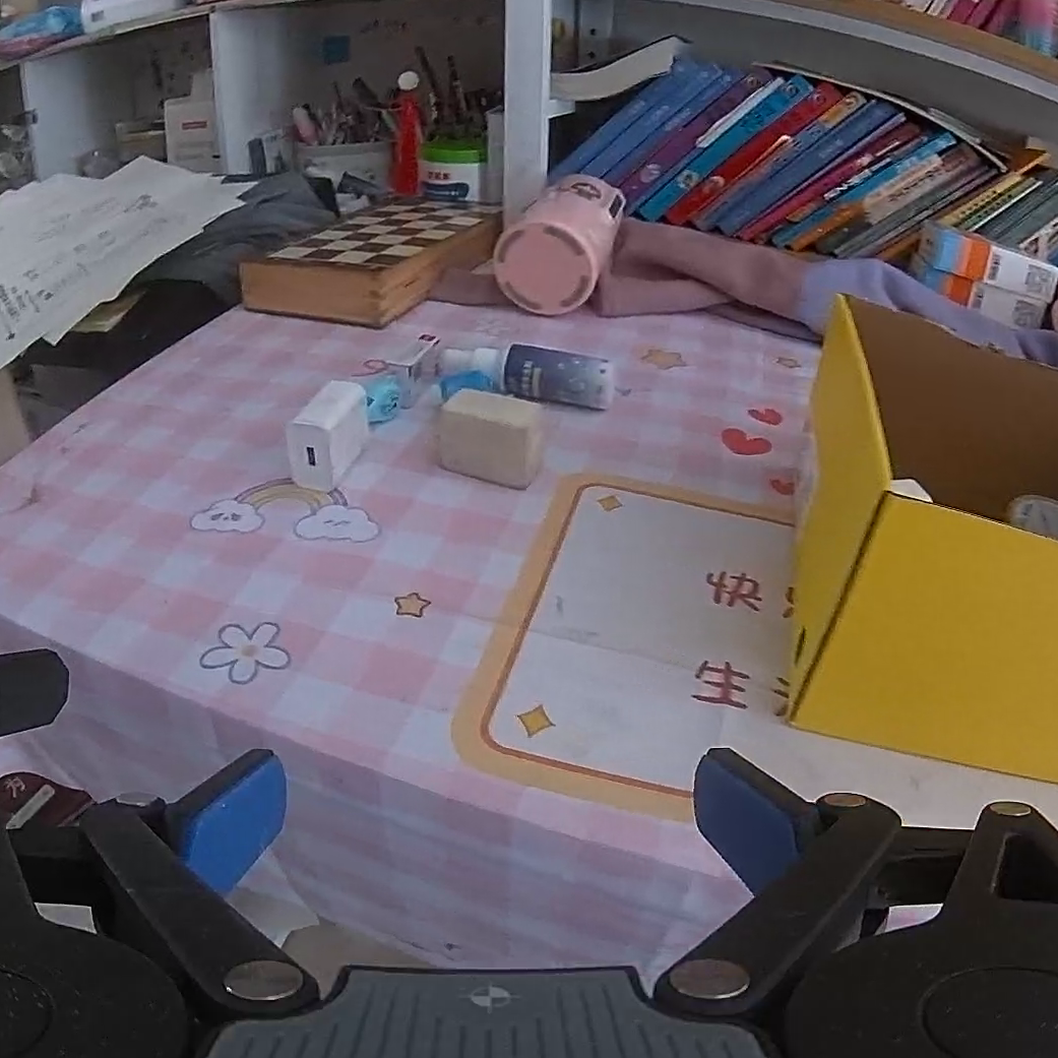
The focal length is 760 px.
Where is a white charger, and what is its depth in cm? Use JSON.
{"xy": [328, 434], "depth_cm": 39.3}
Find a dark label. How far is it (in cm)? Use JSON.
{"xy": [547, 376], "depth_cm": 48.2}
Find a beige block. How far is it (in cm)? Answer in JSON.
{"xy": [491, 437], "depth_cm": 40.8}
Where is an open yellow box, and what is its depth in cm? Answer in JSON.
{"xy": [1009, 564], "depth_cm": 21.3}
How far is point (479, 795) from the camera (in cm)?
27.3
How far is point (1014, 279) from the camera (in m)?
0.575
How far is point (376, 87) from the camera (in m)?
0.919
